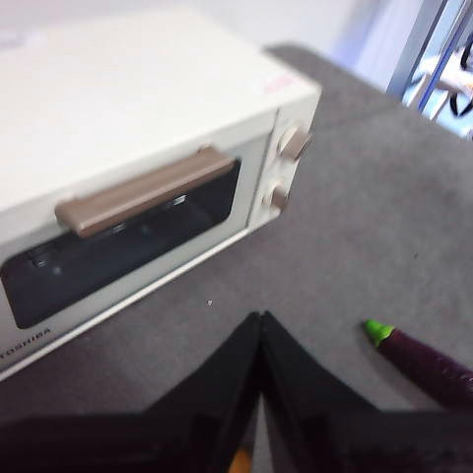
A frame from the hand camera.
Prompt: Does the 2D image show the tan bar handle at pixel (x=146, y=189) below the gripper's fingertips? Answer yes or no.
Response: no

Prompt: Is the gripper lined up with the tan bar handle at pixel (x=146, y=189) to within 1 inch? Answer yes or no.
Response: no

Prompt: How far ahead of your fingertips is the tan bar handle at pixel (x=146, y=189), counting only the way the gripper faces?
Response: approx. 20 centimetres

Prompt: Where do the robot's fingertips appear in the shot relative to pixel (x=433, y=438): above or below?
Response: above

